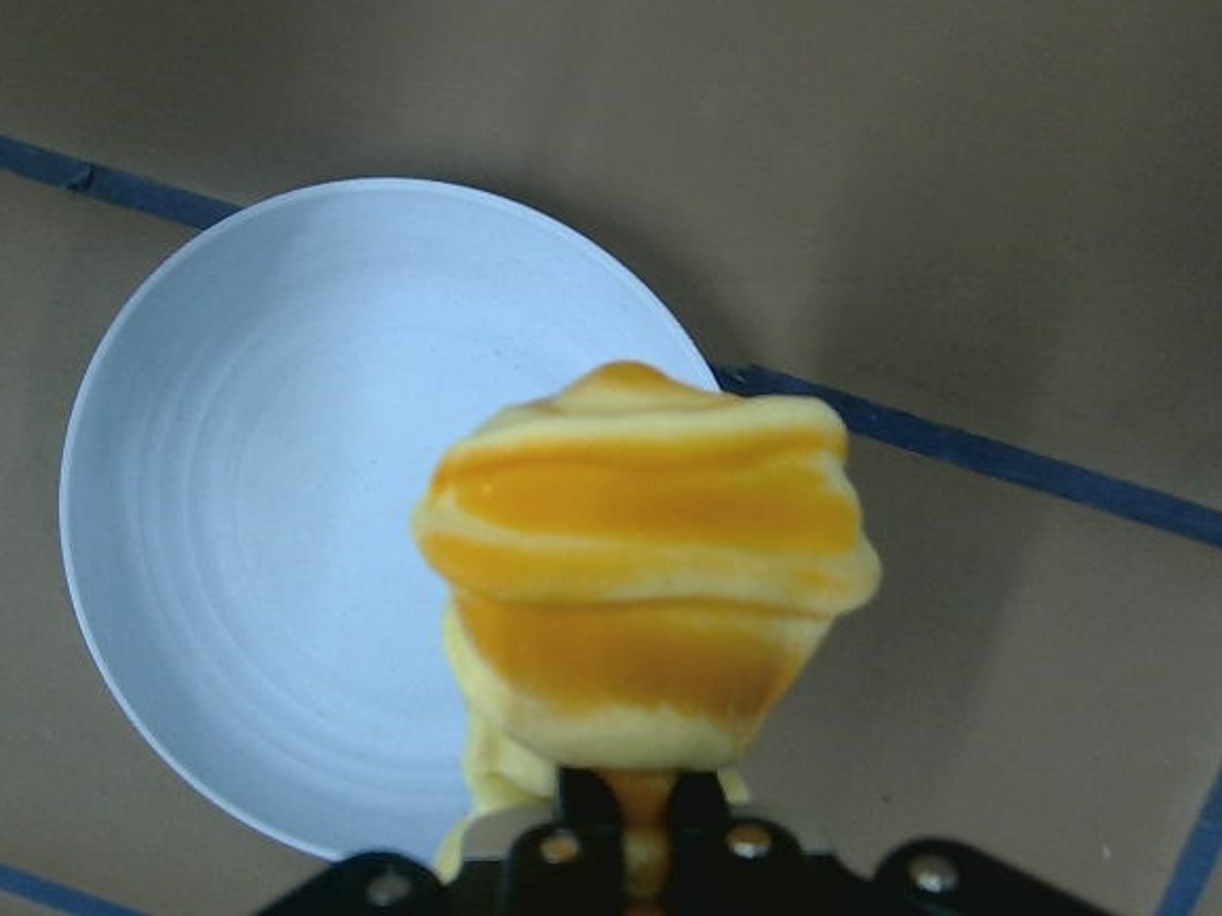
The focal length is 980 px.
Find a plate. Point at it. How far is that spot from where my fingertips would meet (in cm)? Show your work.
Where the fingertips would meet: at (627, 769), depth ≈ 16.0 cm
Plate: at (279, 389), depth ≈ 29.5 cm
Forward = object depth − fingertip depth = 29.5 − 16.0 = 13.5 cm
Right of the fingertips ≈ -9.6 cm
Down from the fingertips ≈ -6.4 cm
Distance = √(forward² + right² + down²) = √(13.5² + (-9.6)² + (-6.4)²) = 17.8 cm
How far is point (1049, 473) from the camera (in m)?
0.280
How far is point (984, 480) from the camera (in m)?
0.282
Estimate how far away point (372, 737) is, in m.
0.308
